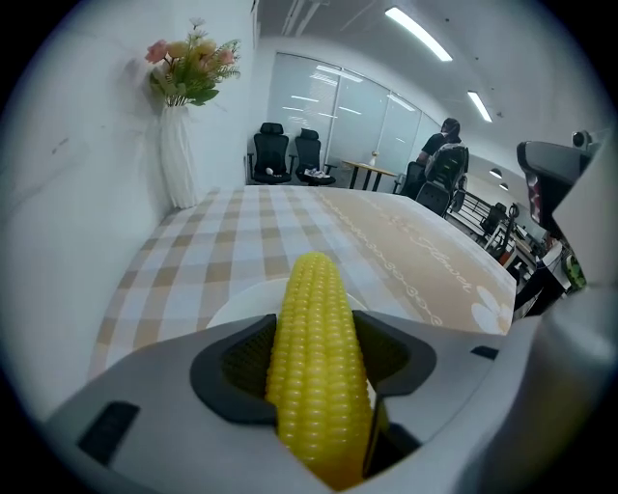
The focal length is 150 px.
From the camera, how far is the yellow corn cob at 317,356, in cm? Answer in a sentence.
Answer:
Looking through the camera, the yellow corn cob at 317,356 is about 6 cm away.
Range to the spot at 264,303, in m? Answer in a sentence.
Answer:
The estimated depth of the spot at 264,303 from the camera is 0.13 m.
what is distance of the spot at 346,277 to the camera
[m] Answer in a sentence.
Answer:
Measured from the camera, the spot at 346,277 is 0.18 m away.
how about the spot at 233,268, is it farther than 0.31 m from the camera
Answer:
no
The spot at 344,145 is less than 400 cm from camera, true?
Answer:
yes
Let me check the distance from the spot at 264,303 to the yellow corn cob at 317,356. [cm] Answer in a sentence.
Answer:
The distance of the spot at 264,303 from the yellow corn cob at 317,356 is about 8 cm.
